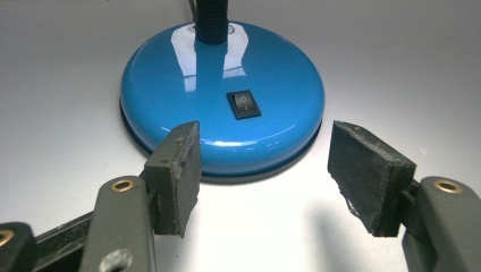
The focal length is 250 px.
[request] Measure the width of the black rocker switch at 244,107 from the image. Report lengths in mm.
[reply] 14 mm
